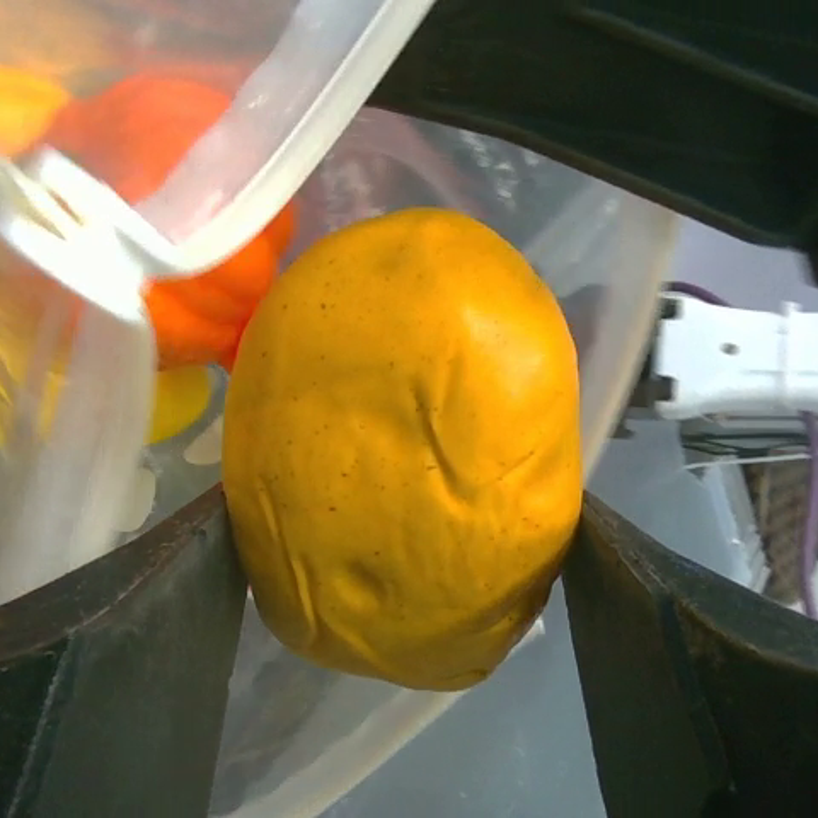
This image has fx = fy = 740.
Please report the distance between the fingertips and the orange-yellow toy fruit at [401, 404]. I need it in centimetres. roughly 4.9 cm
